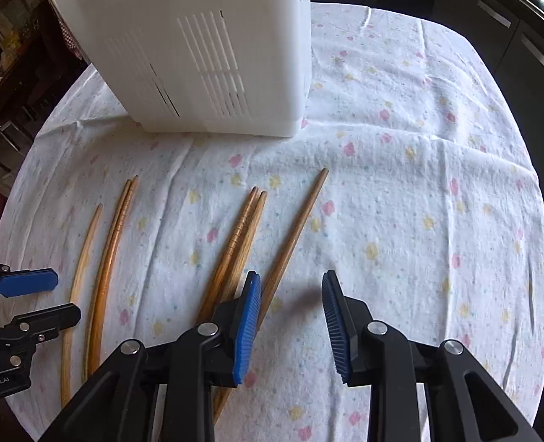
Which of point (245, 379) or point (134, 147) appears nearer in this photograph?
point (245, 379)

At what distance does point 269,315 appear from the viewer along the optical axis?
12.8 cm

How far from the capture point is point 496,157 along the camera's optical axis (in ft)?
0.46

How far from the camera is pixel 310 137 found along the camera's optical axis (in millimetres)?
162

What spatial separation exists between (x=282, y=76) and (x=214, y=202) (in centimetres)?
8.3

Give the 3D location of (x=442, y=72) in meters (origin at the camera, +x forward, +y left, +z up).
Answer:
(0.180, -0.163, 0.145)

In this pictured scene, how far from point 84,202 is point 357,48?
28.8cm

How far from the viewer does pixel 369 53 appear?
0.20 m

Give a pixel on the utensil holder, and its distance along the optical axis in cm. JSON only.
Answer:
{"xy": [205, 46], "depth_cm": 10.3}

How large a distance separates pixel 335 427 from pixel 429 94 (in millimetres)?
246

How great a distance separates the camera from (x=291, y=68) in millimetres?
112

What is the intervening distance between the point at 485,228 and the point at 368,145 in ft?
0.32

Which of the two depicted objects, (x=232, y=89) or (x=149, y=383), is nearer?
(x=149, y=383)

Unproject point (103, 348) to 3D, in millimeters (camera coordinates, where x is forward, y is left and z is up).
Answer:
(129, 113, -84)

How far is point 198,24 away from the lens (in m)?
0.09

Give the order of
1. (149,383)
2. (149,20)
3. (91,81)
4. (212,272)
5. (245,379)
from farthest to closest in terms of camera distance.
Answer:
(91,81)
(212,272)
(245,379)
(149,20)
(149,383)

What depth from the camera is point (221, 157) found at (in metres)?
0.17

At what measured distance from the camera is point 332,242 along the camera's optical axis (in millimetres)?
137
